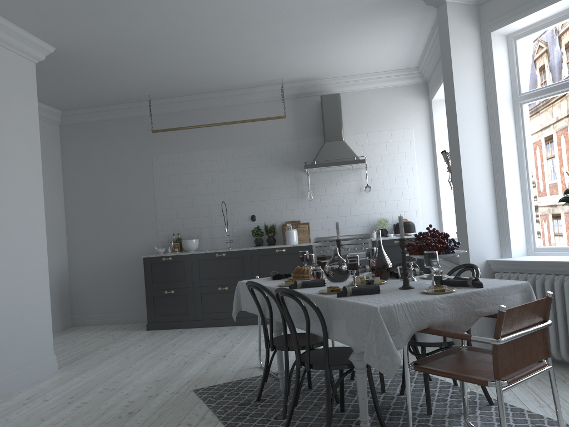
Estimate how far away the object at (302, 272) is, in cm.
395.7
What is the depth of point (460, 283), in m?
2.808
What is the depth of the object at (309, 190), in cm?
706.1
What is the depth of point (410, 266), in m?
3.225
